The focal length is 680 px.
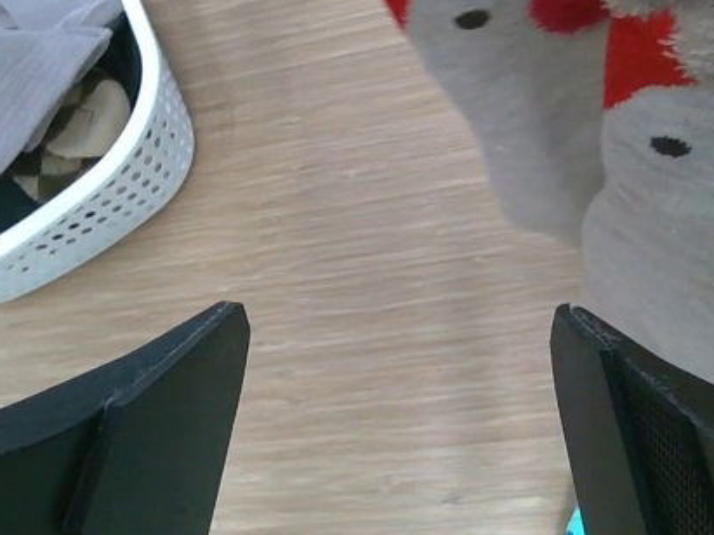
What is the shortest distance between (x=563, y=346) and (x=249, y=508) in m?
0.276

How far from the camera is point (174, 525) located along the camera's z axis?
0.362 ft

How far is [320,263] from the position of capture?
0.406 metres

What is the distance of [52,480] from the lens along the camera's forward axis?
2.91 inches

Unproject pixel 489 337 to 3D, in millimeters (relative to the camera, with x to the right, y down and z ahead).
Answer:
(71, 38, 362)

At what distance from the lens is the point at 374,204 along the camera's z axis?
407 mm

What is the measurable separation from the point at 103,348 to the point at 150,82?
0.552ft

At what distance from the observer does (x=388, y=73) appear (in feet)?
1.418

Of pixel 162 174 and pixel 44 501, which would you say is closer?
pixel 44 501

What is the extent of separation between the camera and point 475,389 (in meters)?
0.356

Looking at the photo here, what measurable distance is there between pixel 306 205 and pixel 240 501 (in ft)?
0.568

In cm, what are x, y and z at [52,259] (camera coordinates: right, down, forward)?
(-18.2, -0.5, 42.3)

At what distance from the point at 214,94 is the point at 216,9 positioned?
0.072m

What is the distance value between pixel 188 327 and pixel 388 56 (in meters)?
0.342

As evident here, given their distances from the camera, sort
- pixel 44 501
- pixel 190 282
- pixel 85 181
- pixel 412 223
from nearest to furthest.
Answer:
pixel 44 501
pixel 85 181
pixel 412 223
pixel 190 282

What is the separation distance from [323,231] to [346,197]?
1.00 inches

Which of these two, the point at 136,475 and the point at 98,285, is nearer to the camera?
the point at 136,475

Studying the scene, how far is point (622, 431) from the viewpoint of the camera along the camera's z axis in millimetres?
103

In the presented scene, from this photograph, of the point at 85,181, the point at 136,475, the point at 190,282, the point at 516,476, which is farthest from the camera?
the point at 190,282

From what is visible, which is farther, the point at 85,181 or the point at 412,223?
the point at 412,223

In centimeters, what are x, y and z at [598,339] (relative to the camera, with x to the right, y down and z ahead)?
(4.4, 1.3, 12.2)

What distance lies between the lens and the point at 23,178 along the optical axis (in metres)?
0.425

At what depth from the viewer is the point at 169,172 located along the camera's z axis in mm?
424
